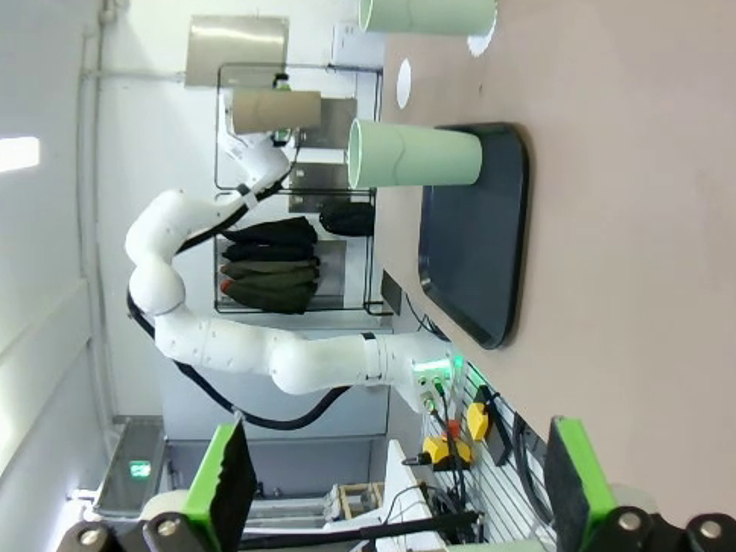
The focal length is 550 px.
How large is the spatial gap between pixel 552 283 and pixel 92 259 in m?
4.239

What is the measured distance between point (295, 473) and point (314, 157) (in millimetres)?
3051

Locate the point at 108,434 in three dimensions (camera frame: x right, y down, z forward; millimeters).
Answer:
(-2358, 1414, 4464)

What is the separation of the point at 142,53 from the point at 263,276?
6.820ft

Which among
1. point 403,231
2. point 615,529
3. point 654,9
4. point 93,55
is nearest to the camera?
point 615,529

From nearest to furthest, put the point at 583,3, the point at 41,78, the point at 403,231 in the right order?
the point at 583,3, the point at 403,231, the point at 41,78

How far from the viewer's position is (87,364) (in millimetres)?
4046

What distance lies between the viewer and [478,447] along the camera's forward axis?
1032mm

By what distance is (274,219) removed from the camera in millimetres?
4444

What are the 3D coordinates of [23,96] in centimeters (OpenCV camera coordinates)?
(-199.0, -104.2, 262.3)

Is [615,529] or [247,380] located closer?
[615,529]

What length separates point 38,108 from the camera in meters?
2.882

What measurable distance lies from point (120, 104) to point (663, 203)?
4457 mm

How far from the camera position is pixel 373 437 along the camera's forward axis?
4.963 meters

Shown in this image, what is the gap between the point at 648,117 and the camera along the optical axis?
0.365m

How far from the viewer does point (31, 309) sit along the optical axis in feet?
9.651

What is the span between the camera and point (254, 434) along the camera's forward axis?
15.032ft

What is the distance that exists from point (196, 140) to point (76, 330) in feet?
5.762

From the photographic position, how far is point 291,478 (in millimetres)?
5199

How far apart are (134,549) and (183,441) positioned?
492.7 centimetres

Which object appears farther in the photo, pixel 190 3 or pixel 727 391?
pixel 190 3

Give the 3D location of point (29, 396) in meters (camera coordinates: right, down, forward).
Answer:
(-2.016, 0.697, 2.785)

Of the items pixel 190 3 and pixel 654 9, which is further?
pixel 190 3
